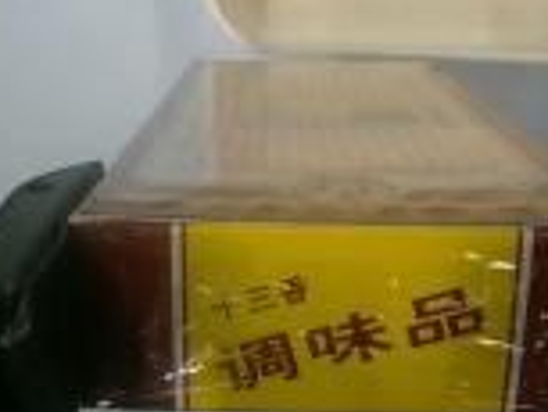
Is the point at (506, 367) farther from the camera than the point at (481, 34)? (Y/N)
N.
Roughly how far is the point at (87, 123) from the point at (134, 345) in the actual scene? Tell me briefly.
distance from the point at (87, 123) to the point at (134, 345) is roughly 9.8 inches
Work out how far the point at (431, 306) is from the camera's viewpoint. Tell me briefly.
The range from the camera to the point at (431, 306) is 3.2 inches.
